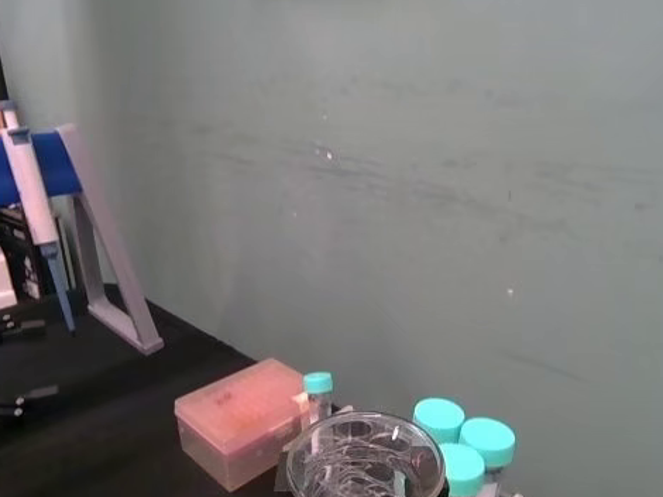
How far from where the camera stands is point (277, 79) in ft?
3.033

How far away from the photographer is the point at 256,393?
20.10 inches

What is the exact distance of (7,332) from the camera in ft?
1.515

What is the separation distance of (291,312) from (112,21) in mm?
777

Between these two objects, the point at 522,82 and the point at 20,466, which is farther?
the point at 522,82

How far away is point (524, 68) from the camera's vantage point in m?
0.645

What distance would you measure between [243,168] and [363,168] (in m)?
0.296

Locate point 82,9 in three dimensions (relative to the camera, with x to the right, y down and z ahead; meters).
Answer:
(-0.593, -0.569, 1.321)

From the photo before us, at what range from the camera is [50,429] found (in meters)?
0.537

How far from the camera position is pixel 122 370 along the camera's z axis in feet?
2.095

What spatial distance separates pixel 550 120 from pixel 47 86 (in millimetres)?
1461

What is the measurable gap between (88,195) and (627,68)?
59.1 cm

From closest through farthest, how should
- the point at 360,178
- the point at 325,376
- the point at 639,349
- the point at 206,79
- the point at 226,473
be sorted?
the point at 325,376 → the point at 226,473 → the point at 639,349 → the point at 360,178 → the point at 206,79

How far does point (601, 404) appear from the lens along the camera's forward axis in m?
0.675

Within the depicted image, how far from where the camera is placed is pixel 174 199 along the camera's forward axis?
1251mm

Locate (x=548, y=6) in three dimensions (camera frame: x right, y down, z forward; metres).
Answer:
(0.233, -0.260, 0.611)

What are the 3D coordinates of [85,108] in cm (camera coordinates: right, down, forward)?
(-64.5, -36.7, 144.8)

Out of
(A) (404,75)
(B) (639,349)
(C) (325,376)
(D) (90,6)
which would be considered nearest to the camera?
(C) (325,376)

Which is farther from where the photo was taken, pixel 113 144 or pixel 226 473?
pixel 113 144

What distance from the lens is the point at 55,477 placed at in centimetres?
47.6

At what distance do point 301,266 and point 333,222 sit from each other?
0.412ft

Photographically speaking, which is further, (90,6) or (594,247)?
(90,6)

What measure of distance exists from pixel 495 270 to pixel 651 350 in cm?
19.9
